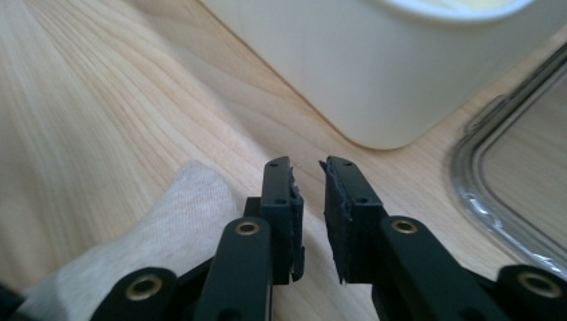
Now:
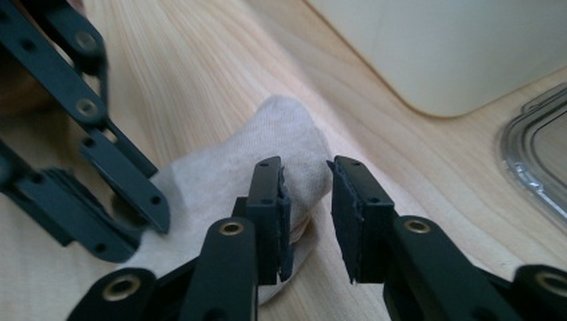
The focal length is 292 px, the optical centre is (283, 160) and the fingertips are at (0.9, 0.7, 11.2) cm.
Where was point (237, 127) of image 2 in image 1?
[154, 195]
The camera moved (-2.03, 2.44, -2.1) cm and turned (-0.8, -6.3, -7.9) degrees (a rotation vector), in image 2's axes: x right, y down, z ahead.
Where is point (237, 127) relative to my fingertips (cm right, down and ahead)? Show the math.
In image 1: (154, 195)
Lens distortion: small
With the camera's turn undone = (154, 195) rotated by (0.8, 6.3, 7.9) degrees = (188, 174)
Shift in x = 188 − 237 = -49 px
Pixels from centre = 188 − 283 = -95 px
Depth = (focal length × move right − pixels from centre × move ahead) / shift = (292 × (-2.03) − (-95) × (-2.1)) / (-49) = (-592.76 − 199.5) / (-49) = -792.26 / (-49) = 16.2 cm
Right of the camera = (x − centre x) × depth / focal length = (237 − 283) × 16.2 / 292 = -2.6 cm
Down from the camera = (y − centre y) × depth / focal length = (127 − 160) × 16.2 / 292 = -1.8 cm
From the fingertips = (right, down, depth) − fingertips = (-2.6, -1.8, 16.2) − (0.9, 0.7, 11.2) = (-3.5, -2.5, 5.0) cm
Between the fingers? no
